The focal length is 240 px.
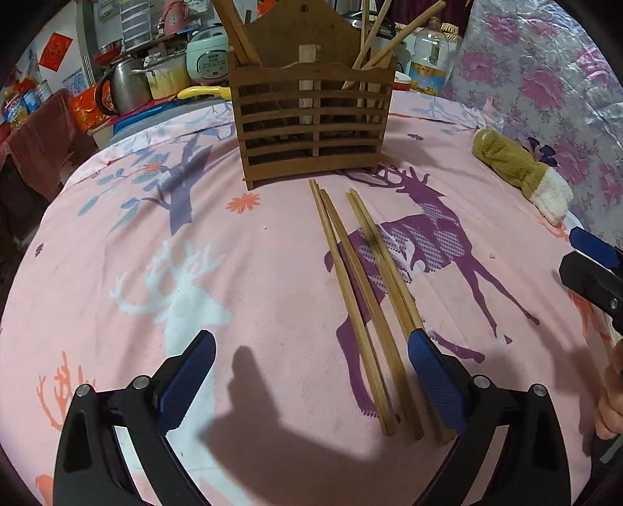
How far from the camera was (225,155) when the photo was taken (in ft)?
0.835

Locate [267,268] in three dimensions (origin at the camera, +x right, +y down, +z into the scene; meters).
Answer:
(-0.031, 0.002, 0.161)

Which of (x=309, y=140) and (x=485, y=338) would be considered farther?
(x=309, y=140)

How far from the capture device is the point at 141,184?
0.224 metres

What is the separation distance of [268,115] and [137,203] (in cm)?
16.3

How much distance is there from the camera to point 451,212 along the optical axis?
0.203 meters

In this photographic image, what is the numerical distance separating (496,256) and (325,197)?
170 mm

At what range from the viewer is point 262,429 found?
10.2 centimetres

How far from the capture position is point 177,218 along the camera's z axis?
0.188 m

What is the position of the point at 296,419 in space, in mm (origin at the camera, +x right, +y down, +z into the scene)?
(-8, 80, 106)

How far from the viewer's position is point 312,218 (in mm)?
192

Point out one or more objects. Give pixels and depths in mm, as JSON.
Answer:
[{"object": "wooden holder", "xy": [312, 129], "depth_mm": 188}]

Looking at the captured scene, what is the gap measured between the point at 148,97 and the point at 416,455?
1066 mm

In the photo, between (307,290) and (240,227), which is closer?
(307,290)

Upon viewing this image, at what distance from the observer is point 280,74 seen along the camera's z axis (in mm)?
141

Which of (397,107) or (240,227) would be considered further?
(397,107)

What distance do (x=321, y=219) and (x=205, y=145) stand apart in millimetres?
214

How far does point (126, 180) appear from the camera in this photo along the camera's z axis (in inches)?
9.27
